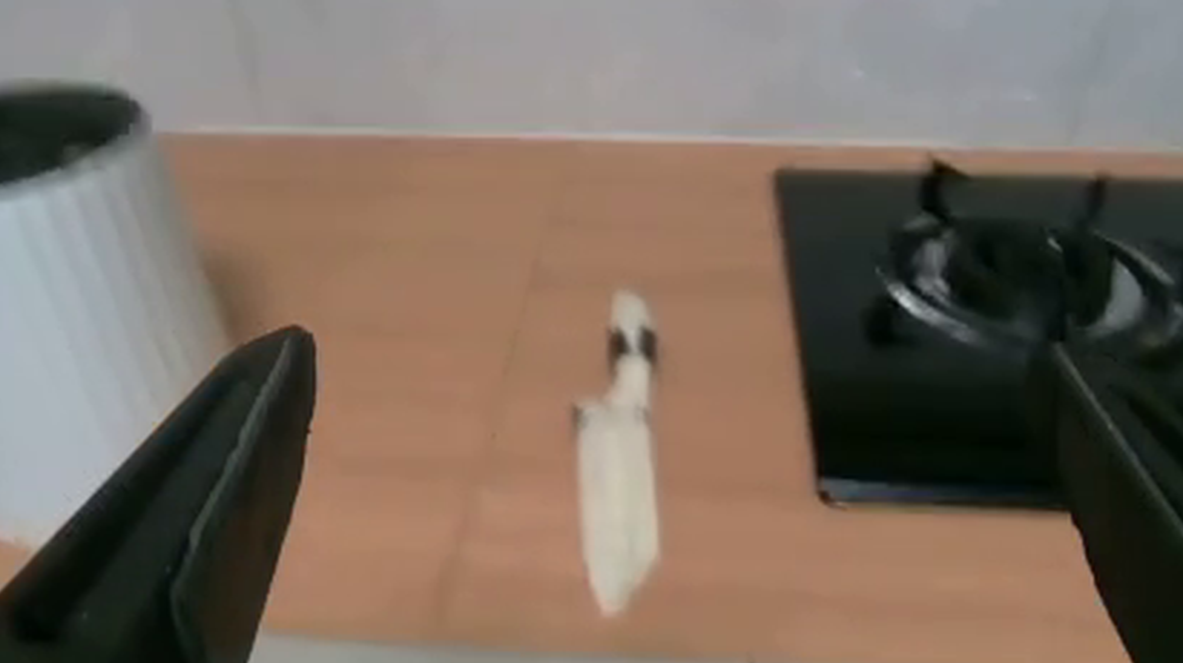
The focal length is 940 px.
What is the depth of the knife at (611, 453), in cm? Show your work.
True size ≈ 4.2 cm
Edges: (578, 454), (653, 452)
Size in the image = √((653 - 578)² + (454 - 452)²) = 75 px
Distance from the camera = focal length × true size / size in the image = 940 × 4.2 / 75 = 52.6 cm
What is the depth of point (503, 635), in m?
0.443
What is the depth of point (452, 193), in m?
0.801
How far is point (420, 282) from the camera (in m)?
0.690
